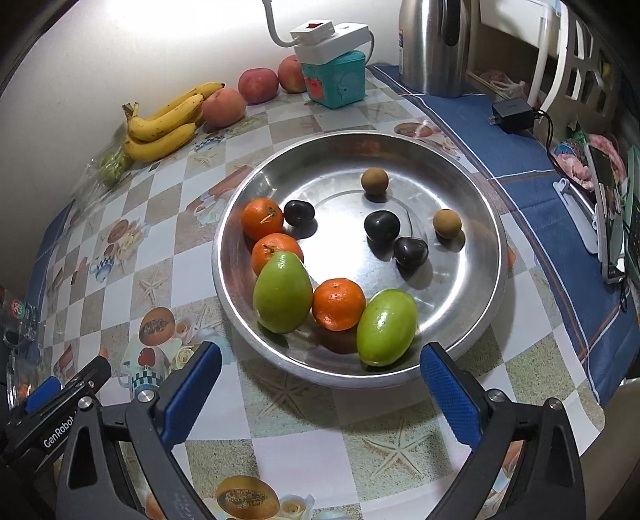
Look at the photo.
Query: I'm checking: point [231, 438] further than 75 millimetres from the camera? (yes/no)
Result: yes
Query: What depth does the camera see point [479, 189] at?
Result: 171 millimetres
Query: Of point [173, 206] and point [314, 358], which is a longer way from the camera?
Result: point [173, 206]
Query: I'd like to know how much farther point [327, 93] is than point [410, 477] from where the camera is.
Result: 165 millimetres
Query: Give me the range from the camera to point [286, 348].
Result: 153 millimetres
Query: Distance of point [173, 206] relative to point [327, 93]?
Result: 266 millimetres
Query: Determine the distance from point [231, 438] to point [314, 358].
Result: 97 millimetres
